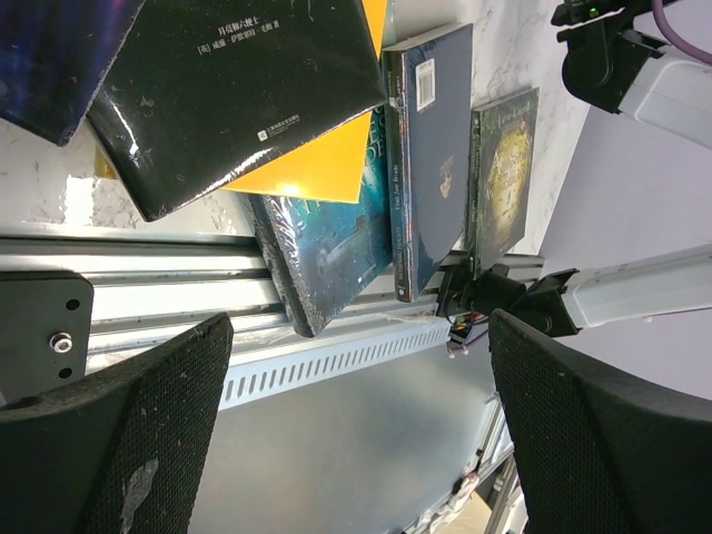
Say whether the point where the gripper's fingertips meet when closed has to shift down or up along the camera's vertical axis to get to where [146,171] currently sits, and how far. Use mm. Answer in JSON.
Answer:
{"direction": "up", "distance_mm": 61}

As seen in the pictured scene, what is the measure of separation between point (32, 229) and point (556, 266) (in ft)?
2.769

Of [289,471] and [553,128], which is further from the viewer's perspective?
[553,128]

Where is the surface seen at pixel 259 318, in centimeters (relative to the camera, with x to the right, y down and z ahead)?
(-8.1, 3.9, 34.2)

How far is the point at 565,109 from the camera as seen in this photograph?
0.682 metres

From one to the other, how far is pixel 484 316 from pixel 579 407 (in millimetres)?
597

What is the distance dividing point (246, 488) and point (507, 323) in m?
0.364

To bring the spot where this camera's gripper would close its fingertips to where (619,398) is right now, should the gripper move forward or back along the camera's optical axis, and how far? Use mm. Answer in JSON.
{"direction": "back", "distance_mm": 72}

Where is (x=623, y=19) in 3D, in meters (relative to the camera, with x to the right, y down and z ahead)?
(0.222, -0.211, 0.366)

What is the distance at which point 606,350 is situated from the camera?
2.679 feet

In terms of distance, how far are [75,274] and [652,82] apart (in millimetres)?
453

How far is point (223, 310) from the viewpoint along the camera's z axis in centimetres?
31.6

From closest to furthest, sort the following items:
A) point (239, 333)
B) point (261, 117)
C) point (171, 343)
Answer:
point (171, 343) < point (261, 117) < point (239, 333)

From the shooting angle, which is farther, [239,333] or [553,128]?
[553,128]

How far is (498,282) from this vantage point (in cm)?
58.7

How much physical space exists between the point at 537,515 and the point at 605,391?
48 mm

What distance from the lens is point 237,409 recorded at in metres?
0.358

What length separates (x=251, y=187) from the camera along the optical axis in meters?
0.238

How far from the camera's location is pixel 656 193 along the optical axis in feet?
2.450

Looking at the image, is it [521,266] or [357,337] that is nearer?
[357,337]

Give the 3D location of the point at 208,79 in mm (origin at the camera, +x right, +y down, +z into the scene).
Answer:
(-70, -86, 196)

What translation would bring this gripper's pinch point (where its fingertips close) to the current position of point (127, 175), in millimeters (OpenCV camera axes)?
(-101, -59, 39)

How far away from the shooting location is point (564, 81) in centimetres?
40.7

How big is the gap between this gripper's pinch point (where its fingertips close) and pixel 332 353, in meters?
0.288

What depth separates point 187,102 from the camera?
19.3cm

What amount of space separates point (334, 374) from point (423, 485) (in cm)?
45.3

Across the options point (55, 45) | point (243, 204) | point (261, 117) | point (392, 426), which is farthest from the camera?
point (392, 426)
